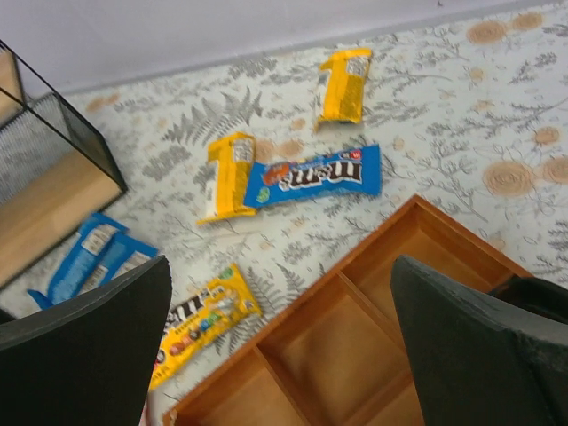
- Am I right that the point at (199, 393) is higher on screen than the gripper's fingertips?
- no
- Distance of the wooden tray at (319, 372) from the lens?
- 30.2 centimetres
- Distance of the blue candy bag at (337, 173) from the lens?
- 36.9 centimetres
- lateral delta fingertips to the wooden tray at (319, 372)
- 3.0 centimetres to the right
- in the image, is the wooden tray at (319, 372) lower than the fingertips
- yes
